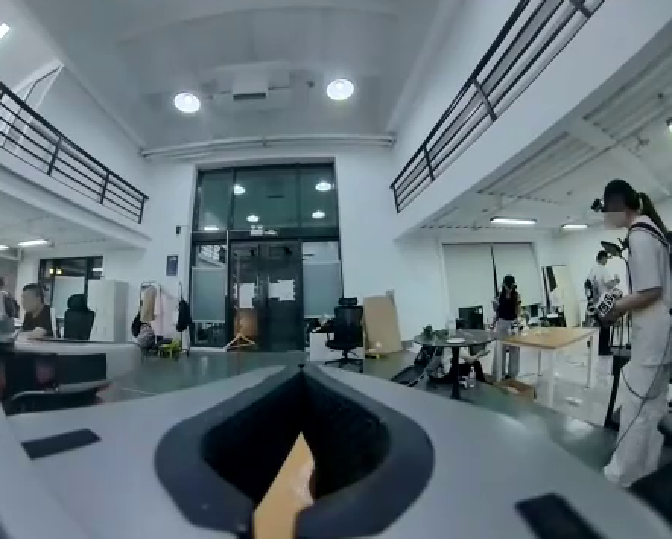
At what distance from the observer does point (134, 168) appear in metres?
3.719

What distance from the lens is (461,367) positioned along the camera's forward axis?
2.414 meters

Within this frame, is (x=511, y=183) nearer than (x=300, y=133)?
Yes

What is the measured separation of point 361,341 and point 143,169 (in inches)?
240.41

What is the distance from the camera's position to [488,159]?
2140 millimetres

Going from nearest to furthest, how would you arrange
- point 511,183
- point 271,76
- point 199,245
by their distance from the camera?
1. point 511,183
2. point 271,76
3. point 199,245

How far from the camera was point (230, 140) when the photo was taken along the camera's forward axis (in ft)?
14.301

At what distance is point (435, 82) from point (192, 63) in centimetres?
421.9

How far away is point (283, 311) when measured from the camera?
469.5 cm

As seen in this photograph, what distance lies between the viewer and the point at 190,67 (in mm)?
2737

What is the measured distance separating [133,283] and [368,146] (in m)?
6.366

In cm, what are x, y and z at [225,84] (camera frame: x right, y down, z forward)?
(-201.7, -354.7, 327.6)

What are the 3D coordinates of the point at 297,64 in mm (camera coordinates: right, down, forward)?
(-593, -3697, 3212)

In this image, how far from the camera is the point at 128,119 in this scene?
3217mm

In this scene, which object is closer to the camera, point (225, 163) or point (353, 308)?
point (353, 308)

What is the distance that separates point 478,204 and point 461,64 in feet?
7.080

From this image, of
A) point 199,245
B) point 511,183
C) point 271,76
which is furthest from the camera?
point 199,245

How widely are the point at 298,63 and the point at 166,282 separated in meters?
5.035

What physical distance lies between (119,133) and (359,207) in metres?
5.581

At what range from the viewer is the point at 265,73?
3247 millimetres

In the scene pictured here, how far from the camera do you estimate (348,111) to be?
437.8cm

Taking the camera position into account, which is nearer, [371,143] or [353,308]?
[353,308]

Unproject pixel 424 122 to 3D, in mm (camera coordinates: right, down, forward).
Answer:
(1622, -2521, 3499)
